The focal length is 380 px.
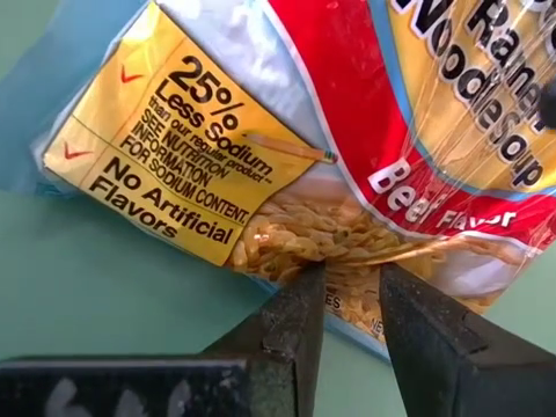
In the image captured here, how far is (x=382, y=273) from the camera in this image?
9.8 cm

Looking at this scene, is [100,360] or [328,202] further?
[328,202]

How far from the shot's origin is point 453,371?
0.189 ft

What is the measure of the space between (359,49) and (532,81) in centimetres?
4.5

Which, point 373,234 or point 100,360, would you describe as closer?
point 100,360

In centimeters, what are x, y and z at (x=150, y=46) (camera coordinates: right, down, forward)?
(-2.7, -3.4, 8.2)

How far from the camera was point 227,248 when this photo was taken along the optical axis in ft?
0.318

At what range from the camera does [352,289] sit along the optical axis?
0.106 meters

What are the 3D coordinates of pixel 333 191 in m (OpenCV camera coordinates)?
(0.014, -0.004, 0.094)

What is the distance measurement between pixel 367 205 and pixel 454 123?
0.029 metres

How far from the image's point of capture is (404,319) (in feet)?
0.260

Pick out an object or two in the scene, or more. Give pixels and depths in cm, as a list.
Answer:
- beef-flavour packet (407,151): 8.9 cm

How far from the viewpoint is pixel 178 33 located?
0.082 m

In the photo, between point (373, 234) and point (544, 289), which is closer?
point (373, 234)

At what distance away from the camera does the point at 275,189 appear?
3.71 inches

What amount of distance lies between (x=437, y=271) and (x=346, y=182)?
0.039 meters

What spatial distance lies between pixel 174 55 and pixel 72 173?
33 mm

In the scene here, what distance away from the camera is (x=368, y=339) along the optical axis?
0.110 meters
